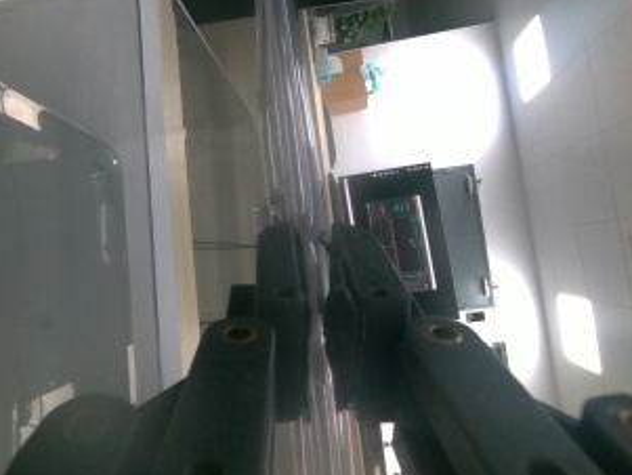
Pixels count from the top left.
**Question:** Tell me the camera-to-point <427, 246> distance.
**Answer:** Approx. 5.8 ft.

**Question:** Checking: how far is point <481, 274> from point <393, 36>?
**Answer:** Approx. 7.3 ft.

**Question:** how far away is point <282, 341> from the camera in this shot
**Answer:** Approx. 0.3 ft.

